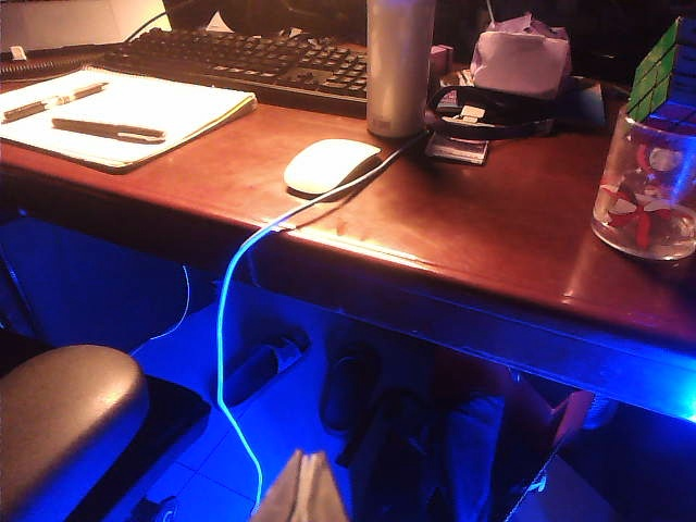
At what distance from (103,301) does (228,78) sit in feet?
2.566

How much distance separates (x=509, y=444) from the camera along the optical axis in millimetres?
815

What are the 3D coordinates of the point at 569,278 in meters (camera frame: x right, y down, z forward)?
(0.144, 0.011, 0.337)

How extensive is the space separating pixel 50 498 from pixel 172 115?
0.422m

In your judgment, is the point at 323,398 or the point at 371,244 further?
the point at 323,398

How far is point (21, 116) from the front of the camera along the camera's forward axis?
578 millimetres

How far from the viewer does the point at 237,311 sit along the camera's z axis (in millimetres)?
1459

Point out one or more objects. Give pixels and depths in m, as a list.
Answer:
- cup [648,197]: 0.335 m
- cube [658,65]: 0.312 m
- keyboard [250,60]: 0.688 m
- notepad [120,103]: 0.609 m

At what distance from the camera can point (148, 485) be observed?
48.8cm

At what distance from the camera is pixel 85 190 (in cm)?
45.6

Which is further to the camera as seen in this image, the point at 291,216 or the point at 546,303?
the point at 291,216

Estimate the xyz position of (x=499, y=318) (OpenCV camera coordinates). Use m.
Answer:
(0.095, 0.037, 0.331)

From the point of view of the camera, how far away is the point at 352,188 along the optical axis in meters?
0.447

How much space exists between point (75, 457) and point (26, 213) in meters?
0.326

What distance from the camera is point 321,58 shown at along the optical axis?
67.8 cm

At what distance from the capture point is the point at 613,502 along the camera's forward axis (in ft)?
2.618

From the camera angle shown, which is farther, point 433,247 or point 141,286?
point 141,286

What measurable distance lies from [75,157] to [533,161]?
17.74 inches
